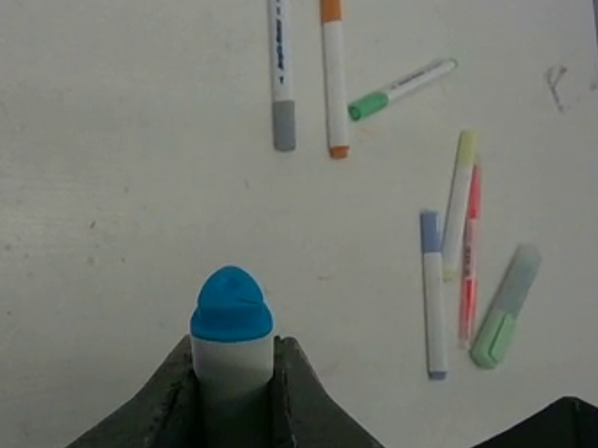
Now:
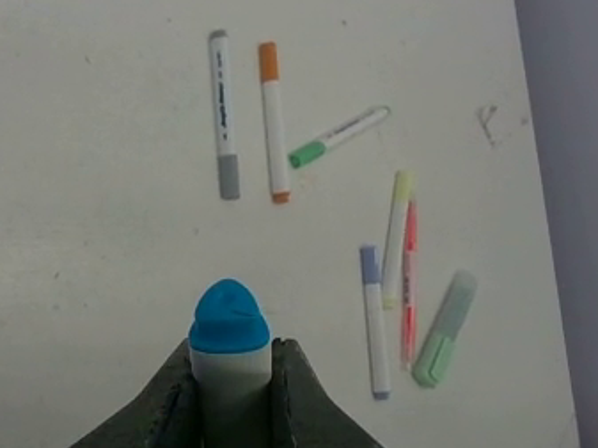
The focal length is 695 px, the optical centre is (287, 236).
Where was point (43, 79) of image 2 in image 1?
[84, 1]
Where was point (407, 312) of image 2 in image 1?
[467, 285]
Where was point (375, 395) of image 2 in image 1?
[430, 375]
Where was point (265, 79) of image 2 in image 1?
[326, 19]
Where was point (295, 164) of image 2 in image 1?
[355, 116]
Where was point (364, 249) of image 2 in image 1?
[425, 215]
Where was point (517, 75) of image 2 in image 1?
[588, 35]
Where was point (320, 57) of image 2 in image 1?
[384, 0]
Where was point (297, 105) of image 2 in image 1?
[359, 51]
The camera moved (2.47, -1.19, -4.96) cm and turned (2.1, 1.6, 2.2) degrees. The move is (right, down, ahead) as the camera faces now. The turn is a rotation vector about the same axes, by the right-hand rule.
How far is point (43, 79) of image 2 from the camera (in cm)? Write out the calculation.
Same point in image 1: (84, 1)
Lens distortion: small
With the camera's turn undone = (84, 1) rotated by (-2.1, -1.6, -2.2) degrees = (57, 35)
Parallax in y = 35 - 79 = -44 px
Pixels from centre = 35 - 236 = -201 px
Depth = (focal length * move down - pixels from centre * move ahead) / parallax = (695 * (-1.19) - (-201) * (-4.96)) / (-44) = (-827.05 - 996.96) / (-44) = -1824.01 / (-44) = 41.5 cm
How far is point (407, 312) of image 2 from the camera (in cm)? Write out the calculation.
Same point in image 1: (467, 285)
Lens distortion: small
With the camera's turn undone = (467, 285) rotated by (-2.1, -1.6, -2.2) degrees = (449, 304)
Parallax in x = 449 - 407 = 42 px
Pixels from centre = 449 - 287 = 162 px
Depth = (focal length * move right - pixels from centre * move ahead) / parallax = (695 * 2.47 - 162 * (-4.96)) / 42 = (1716.65 - (-803.52)) / 42 = 2520.17 / 42 = 60.0 cm
